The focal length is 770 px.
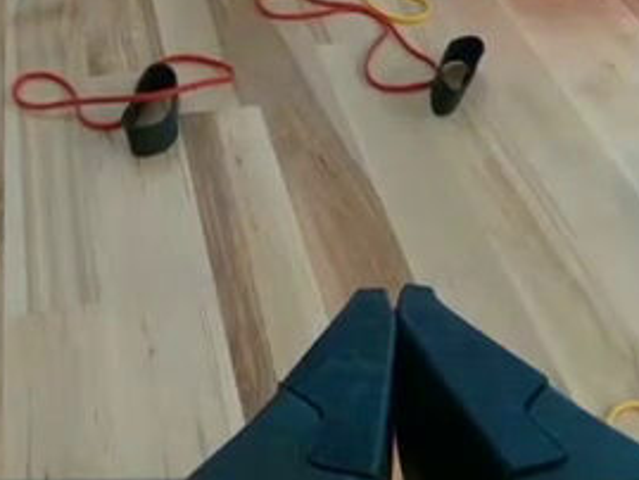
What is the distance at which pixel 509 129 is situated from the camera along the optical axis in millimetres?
421

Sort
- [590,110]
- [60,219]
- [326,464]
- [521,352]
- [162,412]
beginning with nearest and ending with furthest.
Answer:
[326,464]
[162,412]
[521,352]
[60,219]
[590,110]

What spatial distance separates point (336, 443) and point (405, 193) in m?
0.325

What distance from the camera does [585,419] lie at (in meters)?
0.068

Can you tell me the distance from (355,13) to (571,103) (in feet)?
0.475

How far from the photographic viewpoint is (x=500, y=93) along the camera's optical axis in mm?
440

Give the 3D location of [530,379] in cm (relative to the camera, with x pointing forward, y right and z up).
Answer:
(7.6, 2.1, -1.3)

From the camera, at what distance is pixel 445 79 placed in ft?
1.373

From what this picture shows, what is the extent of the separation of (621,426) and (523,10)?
0.960 feet

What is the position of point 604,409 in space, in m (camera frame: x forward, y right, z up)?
(0.315, 0.115, -0.068)

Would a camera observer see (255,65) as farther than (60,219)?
Yes

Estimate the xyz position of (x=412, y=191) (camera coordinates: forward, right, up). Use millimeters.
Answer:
(385, 46, 25)

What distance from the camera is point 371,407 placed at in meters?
0.070

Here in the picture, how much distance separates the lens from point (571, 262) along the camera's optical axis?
36.3 cm

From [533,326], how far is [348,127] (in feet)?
0.477

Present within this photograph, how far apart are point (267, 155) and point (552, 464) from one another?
34.1 centimetres

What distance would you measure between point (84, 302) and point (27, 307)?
23mm

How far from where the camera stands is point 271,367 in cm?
31.6

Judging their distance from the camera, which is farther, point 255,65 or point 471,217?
point 255,65

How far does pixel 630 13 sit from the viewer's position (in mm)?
505

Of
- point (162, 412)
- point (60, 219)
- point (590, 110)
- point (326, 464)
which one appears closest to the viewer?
point (326, 464)

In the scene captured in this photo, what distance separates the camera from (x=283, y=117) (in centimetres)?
41.2

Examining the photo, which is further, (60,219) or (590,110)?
(590,110)
